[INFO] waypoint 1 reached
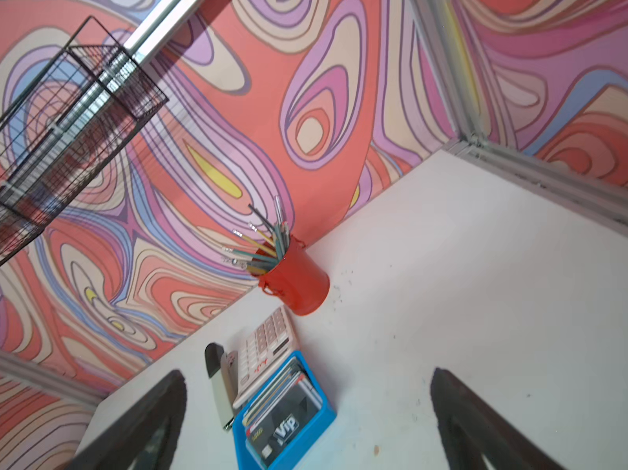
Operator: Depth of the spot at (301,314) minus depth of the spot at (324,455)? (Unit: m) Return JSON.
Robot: {"estimate_m": 0.160}
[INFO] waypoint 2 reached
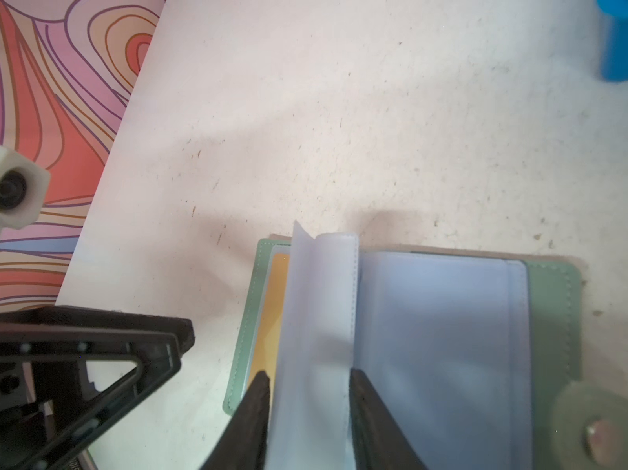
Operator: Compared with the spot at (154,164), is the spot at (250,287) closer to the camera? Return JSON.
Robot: {"estimate": true}
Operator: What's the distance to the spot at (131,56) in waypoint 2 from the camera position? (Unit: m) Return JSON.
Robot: {"estimate_m": 0.513}
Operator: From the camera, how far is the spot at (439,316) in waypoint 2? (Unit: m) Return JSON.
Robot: {"estimate_m": 0.111}
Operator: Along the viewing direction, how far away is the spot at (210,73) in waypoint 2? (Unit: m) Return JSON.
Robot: {"estimate_m": 0.312}
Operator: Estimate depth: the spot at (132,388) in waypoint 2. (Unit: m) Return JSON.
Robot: {"estimate_m": 0.100}
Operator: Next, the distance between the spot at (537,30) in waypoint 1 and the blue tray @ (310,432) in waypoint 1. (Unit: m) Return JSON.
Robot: {"estimate_m": 0.509}
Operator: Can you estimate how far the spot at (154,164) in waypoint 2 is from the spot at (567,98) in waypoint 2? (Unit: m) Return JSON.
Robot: {"estimate_m": 0.386}
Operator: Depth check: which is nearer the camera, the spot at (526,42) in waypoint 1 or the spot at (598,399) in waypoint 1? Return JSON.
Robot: {"estimate": "spot at (598,399) in waypoint 1"}
